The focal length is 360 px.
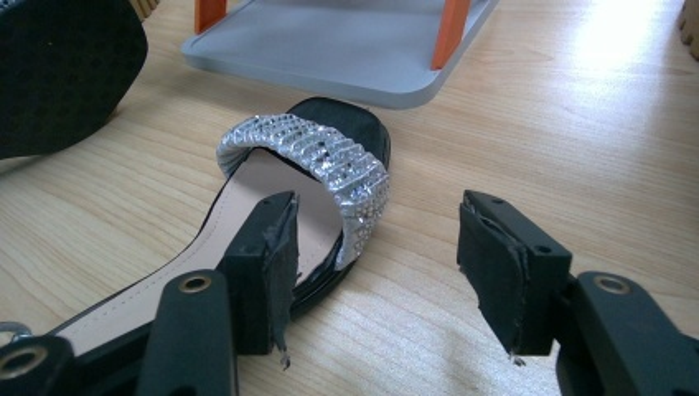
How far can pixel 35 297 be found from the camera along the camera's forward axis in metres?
0.183

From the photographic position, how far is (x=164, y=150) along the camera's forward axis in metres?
0.245

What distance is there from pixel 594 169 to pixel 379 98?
125 mm

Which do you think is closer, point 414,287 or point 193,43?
point 414,287

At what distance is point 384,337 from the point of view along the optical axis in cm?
14.1

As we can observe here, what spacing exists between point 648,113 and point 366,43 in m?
0.183

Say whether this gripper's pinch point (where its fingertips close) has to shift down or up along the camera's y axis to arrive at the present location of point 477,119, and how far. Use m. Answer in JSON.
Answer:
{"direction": "up", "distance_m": 0.052}

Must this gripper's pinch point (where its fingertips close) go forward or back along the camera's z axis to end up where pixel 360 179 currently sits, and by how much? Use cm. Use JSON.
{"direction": "forward", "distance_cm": 2.6}

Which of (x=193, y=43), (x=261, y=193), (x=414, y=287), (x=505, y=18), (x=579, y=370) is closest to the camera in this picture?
(x=579, y=370)

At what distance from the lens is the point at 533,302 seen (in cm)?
6.9

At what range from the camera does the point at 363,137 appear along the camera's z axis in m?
0.188

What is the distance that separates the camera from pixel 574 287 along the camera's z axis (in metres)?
0.066

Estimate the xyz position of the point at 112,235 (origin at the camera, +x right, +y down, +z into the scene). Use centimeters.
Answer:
(-13.3, 2.1, 20.2)

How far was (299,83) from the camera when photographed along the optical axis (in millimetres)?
260

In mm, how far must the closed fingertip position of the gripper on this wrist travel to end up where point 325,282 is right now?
50

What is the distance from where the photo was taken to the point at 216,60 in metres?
0.295

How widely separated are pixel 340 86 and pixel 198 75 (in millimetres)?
142

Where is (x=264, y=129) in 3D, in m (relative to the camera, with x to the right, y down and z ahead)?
(-0.037, -0.030, 0.159)

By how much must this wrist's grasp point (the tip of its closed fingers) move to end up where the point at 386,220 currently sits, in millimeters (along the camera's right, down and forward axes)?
(10, 5, 63)

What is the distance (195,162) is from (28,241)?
105 millimetres

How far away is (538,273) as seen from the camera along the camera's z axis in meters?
0.068

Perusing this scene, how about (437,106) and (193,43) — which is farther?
(193,43)

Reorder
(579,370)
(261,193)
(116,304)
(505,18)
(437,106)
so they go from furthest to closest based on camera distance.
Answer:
(505,18)
(437,106)
(261,193)
(116,304)
(579,370)

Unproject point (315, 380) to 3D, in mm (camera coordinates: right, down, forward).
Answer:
(-12, 69, 135)

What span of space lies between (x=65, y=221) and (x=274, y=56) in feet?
0.601

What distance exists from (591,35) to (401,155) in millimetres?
169

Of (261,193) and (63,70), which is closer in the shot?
(261,193)
